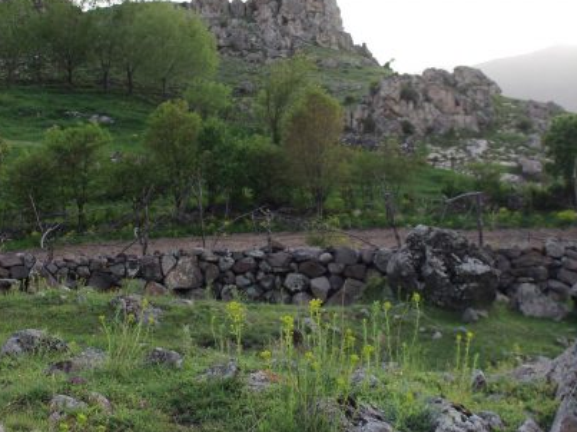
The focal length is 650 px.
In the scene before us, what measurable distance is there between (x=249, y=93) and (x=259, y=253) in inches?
2005

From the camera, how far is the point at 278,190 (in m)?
30.9

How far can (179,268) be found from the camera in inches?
603

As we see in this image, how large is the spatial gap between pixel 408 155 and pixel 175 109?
44.3 feet

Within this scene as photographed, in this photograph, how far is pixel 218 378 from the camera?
5.88m

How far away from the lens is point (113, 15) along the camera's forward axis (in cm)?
6032

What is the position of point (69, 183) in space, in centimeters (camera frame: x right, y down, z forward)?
(-890, -131, 2656)

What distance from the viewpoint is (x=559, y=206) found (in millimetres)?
32546

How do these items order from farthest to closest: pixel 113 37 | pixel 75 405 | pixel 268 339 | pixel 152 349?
pixel 113 37 → pixel 268 339 → pixel 152 349 → pixel 75 405

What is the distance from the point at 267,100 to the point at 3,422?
137ft

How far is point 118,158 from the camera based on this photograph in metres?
33.8

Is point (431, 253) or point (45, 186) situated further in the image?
point (45, 186)

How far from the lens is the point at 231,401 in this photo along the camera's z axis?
5.43 metres

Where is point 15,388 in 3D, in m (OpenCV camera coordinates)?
(-2.30, 1.45, 5.55)

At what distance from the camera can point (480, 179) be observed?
109ft

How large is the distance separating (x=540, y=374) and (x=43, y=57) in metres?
60.3

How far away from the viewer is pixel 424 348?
36.5 feet

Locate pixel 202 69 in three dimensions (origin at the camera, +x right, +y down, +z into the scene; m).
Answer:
(-7.81, -13.34, 59.13)

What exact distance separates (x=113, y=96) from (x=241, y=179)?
3026 cm

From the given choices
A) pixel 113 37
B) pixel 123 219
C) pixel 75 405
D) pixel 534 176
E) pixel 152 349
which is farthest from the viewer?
pixel 113 37

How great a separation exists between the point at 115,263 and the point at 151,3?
50.7 meters

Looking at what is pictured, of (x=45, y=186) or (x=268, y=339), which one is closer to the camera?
(x=268, y=339)

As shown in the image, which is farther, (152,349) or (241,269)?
(241,269)
